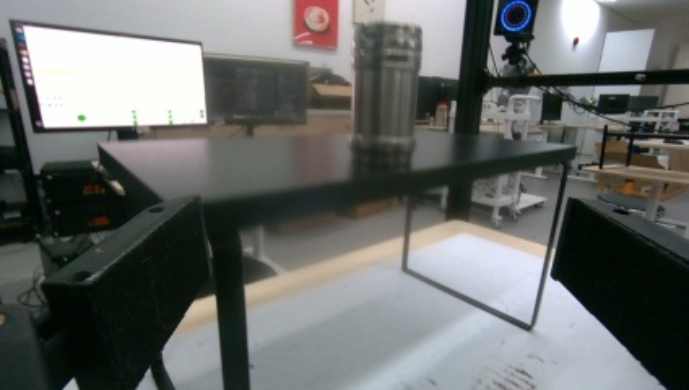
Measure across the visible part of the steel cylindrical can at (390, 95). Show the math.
Physical size ~ 3.8 cm
Endpoints: (353, 95), (416, 96)
Size in pixels = sqrt((416 - 353)**2 + (96 - 95)**2) = 63 px
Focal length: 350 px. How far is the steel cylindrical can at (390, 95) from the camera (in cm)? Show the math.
Distance = focal length * physical size / size in pixels = 350 * 3.8 / 63 = 21.1 cm
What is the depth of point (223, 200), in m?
0.142
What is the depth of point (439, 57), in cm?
386.7
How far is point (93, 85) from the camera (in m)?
1.289
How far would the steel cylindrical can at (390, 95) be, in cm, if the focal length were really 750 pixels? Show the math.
Distance = focal length * physical size / size in pixels = 750 * 3.8 / 63 = 45.2 cm
